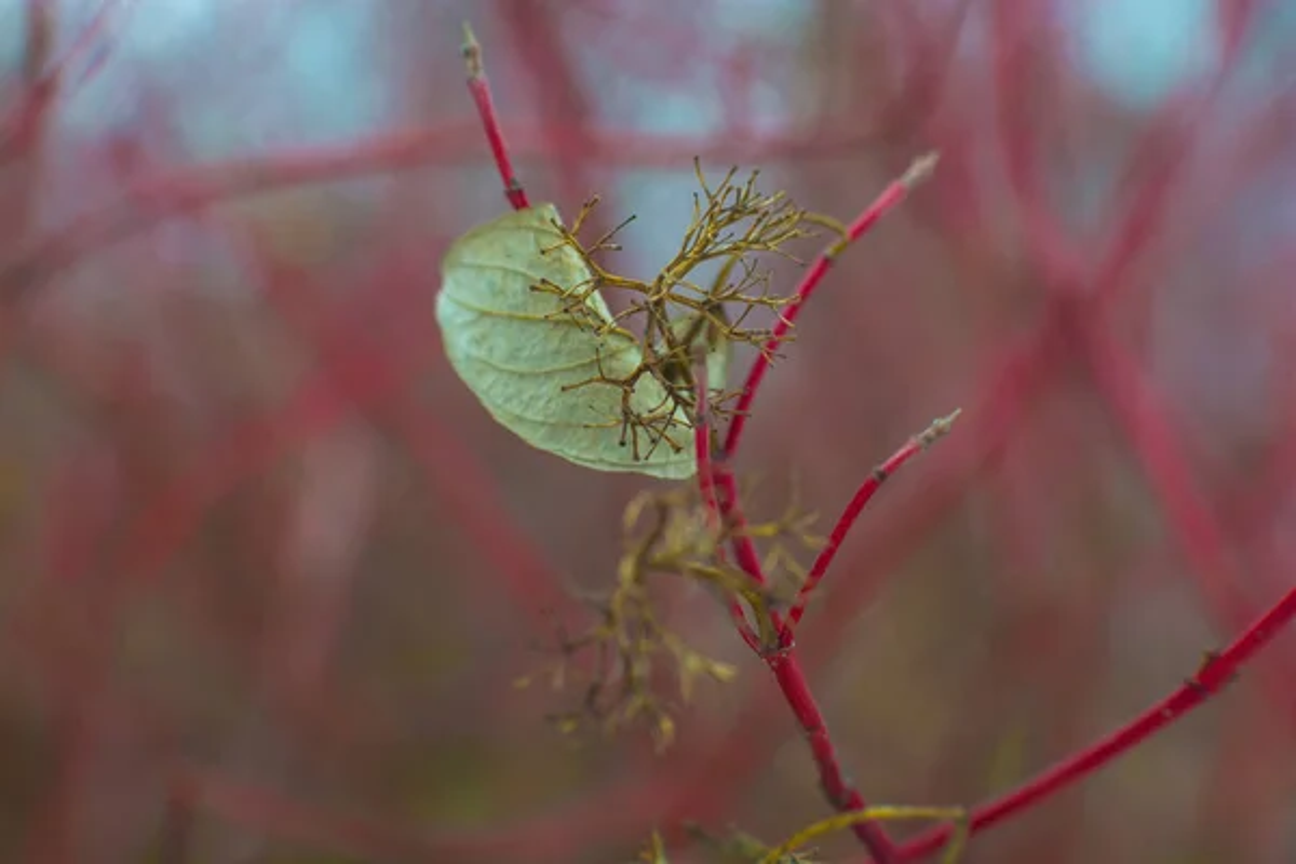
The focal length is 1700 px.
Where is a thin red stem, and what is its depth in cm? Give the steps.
Position in the image: (813, 284)
Opposite edges: (724, 452), (927, 154)
Apparent size = √((927 - 724)² + (452 - 154)²) = 361 px
Real size ≈ 5.6 cm
Distance = focal length × real size / apparent size = 1700 × 5.6 / 361 = 26.4 cm
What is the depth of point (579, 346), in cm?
25.3
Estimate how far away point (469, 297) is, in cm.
26.1
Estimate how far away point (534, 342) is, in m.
0.254
